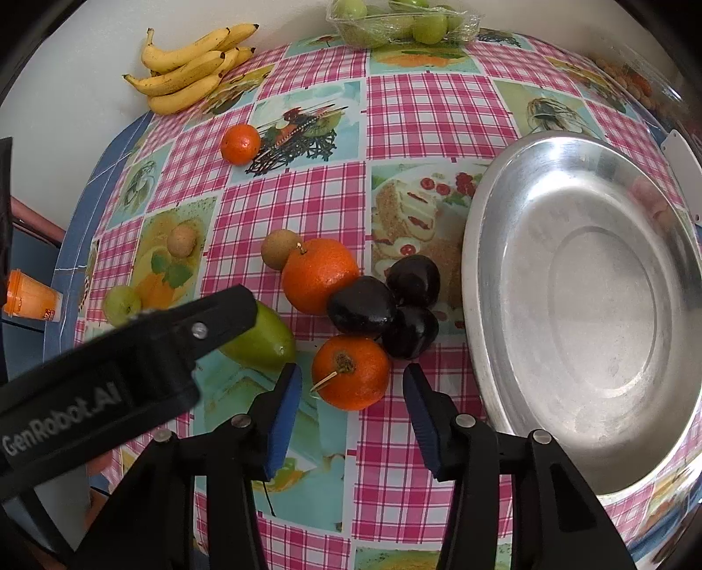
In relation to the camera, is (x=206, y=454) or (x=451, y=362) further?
(x=451, y=362)

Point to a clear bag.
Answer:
[404, 22]

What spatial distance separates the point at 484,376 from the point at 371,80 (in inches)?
10.54

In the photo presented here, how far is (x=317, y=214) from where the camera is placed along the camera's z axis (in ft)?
0.565

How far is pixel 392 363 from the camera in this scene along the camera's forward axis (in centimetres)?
14.1

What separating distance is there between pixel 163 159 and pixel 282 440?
1.187ft

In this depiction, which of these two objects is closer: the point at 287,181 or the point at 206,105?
the point at 287,181

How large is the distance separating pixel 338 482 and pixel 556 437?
5.11 inches

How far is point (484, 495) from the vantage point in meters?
0.045

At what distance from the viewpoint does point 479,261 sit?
0.363 ft

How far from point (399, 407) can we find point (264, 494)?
0.107 meters

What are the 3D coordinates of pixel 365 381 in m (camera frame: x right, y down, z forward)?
(0.007, 0.035, 0.112)

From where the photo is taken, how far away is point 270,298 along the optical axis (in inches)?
6.54

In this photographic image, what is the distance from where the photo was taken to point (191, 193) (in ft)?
0.700

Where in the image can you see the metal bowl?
(583, 307)

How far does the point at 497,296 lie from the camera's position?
13.0 centimetres

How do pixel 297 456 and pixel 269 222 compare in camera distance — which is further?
pixel 269 222

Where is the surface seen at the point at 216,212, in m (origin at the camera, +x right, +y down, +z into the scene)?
(-0.112, -0.074, 0.198)

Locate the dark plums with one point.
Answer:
(363, 304)

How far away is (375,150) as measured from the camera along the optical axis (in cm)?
17.5
